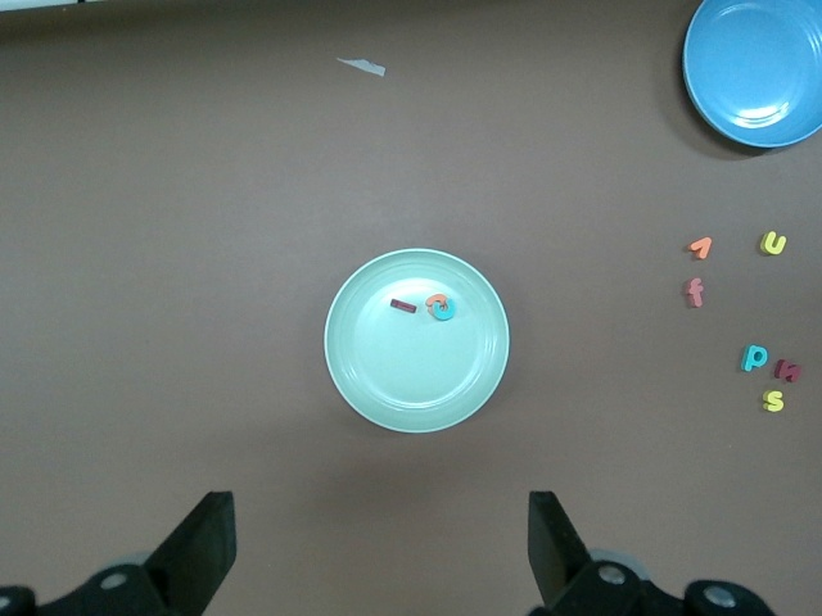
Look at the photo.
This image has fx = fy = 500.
the green plate seen at <384, 372> distance (gripper tips) - 0.39 meters
